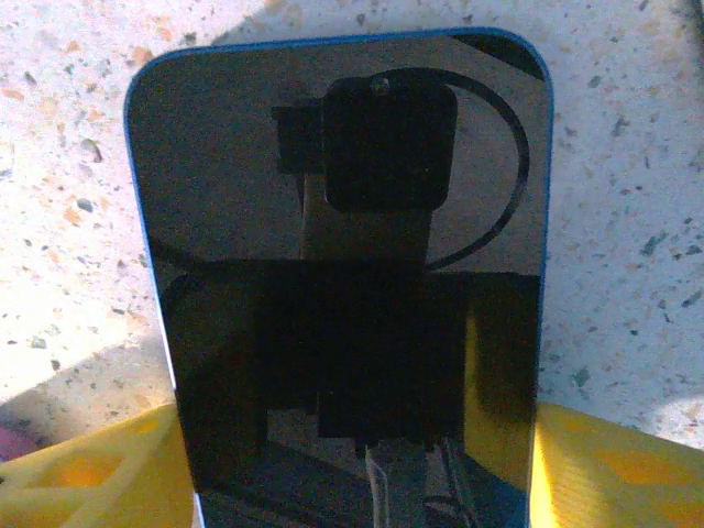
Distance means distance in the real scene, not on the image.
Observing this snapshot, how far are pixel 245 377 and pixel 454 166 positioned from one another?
0.178 feet

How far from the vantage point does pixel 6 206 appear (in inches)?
3.21

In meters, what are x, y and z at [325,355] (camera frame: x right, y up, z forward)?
(-0.005, -0.016, 0.081)

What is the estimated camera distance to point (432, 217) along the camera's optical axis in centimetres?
7.4

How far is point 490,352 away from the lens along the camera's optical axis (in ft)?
0.264

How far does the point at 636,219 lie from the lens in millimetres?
86

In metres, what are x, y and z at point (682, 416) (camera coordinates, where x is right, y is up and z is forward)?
(0.076, -0.034, 0.098)

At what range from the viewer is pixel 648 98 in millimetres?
81

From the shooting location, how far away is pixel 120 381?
92 millimetres

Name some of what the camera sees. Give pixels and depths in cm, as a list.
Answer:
- blue phone (341, 220): 7.4 cm

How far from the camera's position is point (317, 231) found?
7.5 cm

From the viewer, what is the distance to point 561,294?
9.0 centimetres

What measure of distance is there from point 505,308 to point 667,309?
4.2 centimetres

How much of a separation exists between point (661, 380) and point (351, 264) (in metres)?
0.077

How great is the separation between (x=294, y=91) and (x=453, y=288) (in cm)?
4.3
